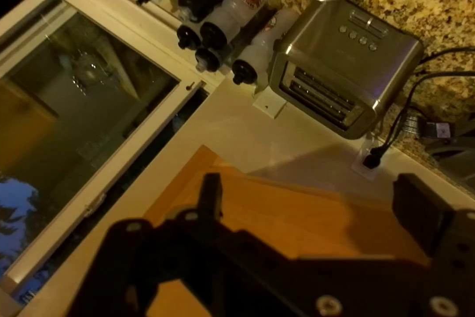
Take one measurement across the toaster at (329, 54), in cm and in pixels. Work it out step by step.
Real size ~ 25.0 cm
Edge pixels: (290, 29), (395, 97)
Size in the image = sqrt((395 - 290)**2 + (97 - 29)**2) = 125 px
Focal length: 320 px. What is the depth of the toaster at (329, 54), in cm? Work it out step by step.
Depth = focal length * real size / size in the image = 320 * 25.0 / 125 = 64.0 cm
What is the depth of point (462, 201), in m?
0.830
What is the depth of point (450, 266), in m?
0.084
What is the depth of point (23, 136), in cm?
87.8
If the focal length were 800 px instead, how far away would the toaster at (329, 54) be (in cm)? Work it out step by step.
Depth = focal length * real size / size in the image = 800 * 25.0 / 125 = 160.0 cm
